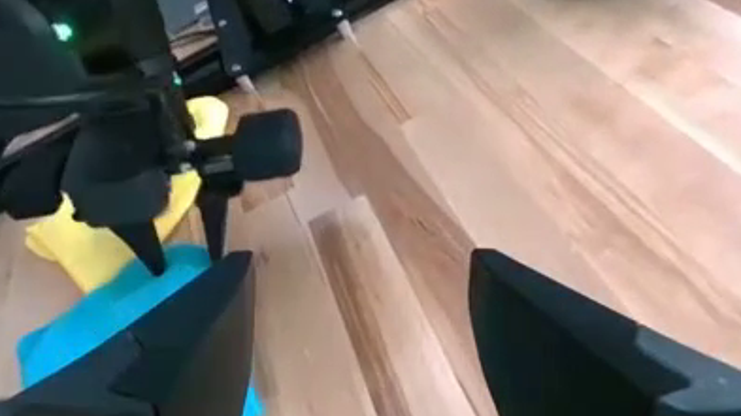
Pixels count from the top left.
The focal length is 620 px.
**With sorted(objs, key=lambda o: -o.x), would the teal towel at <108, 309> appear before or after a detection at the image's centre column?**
after

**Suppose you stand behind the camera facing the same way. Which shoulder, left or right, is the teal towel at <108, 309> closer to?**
left

